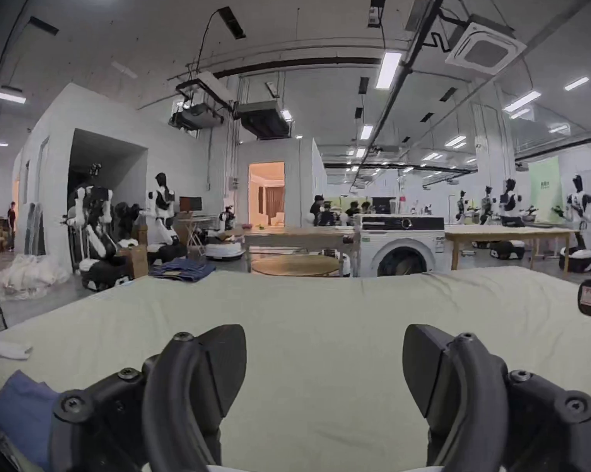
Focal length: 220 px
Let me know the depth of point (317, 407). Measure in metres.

0.27 meters

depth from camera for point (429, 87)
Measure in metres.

5.31 meters

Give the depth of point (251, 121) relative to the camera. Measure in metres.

5.14 meters

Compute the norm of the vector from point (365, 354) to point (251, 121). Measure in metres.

5.85 meters

